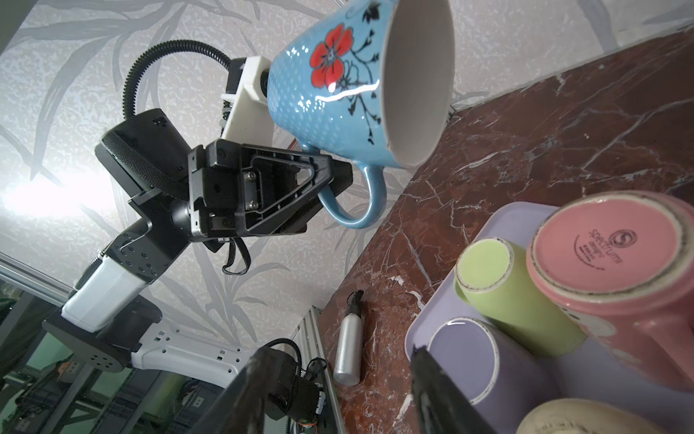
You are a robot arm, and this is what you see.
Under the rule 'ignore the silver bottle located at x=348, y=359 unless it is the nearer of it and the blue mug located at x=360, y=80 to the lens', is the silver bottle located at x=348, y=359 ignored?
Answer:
yes
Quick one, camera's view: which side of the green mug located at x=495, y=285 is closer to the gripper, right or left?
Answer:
left
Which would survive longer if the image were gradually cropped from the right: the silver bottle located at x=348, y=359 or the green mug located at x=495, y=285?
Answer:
the silver bottle
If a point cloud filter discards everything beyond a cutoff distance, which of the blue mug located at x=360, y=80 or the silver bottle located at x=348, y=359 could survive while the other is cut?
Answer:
the blue mug
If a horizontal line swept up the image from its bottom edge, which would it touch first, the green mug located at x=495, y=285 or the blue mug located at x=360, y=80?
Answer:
the green mug
